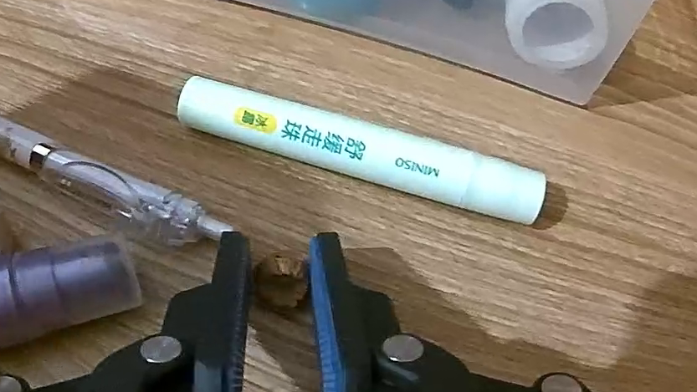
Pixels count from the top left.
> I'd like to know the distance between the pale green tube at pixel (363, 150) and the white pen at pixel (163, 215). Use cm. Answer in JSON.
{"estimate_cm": 5.5}
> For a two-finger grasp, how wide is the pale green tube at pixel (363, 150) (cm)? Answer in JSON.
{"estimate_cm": 1.5}
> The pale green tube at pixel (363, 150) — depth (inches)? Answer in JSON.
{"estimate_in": 5.4}
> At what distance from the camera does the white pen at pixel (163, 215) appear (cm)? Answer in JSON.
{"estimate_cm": 13.0}
